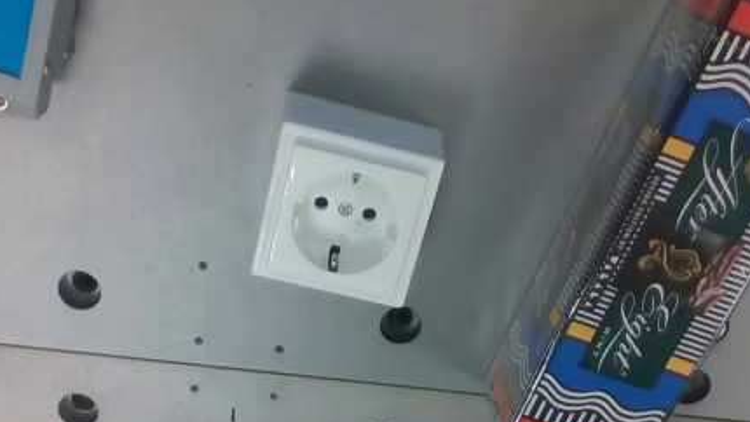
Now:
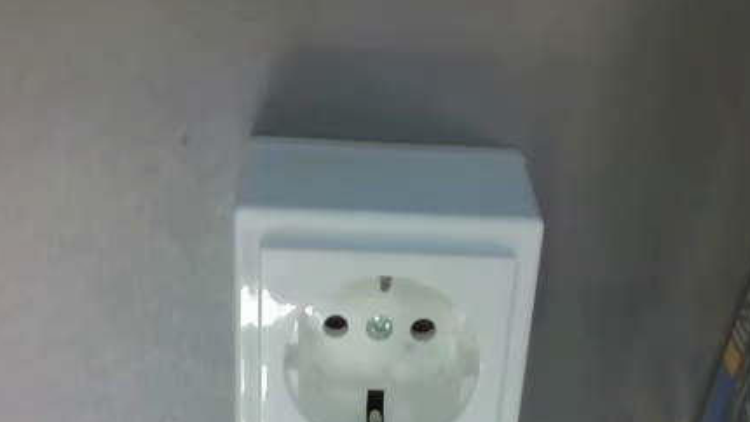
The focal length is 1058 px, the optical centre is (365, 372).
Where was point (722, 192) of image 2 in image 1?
[548, 177]
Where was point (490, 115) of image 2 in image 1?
[427, 106]
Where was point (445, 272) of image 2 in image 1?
[388, 177]
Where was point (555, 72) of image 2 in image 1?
[466, 89]
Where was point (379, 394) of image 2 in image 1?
[337, 247]
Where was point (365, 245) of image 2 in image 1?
[349, 154]
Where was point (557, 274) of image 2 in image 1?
[449, 207]
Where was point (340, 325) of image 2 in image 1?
[324, 203]
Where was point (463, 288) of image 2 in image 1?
[396, 188]
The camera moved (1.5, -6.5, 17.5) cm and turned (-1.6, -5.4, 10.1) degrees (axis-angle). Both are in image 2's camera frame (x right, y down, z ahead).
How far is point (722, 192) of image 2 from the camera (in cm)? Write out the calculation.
Match in image 1: (548, 177)
Lens distortion: small
With the camera's turn undone = (548, 177) rotated by (1.6, 5.4, -10.1) degrees = (613, 103)
Shift in x = 613 - 722 = -109 px
Pixels from centre = 613 - 365 = 248 px
Depth = (focal length · move right - pixels from centre · move ahead) / shift = (1058 · 1.5 - 248 · 17.5) / (-109) = (1587 - 4340) / (-109) = -2753 / (-109) = 25.3 cm
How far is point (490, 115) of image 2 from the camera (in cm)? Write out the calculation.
Match in image 1: (427, 106)
Lens distortion: small
With the camera's turn undone = (427, 106) rotated by (1.6, 5.4, -10.1) degrees = (477, 57)
Shift in y = 57 - 115 = -58 px
Pixels from centre = 57 - 372 = -315 px
Depth = (focal length · move down - pixels from centre · move ahead) / shift = (1058 · (-6.5) - (-315) · 17.5) / (-58) = (-6877 - (-5512.5)) / (-58) = -1364.5 / (-58) = 23.5 cm
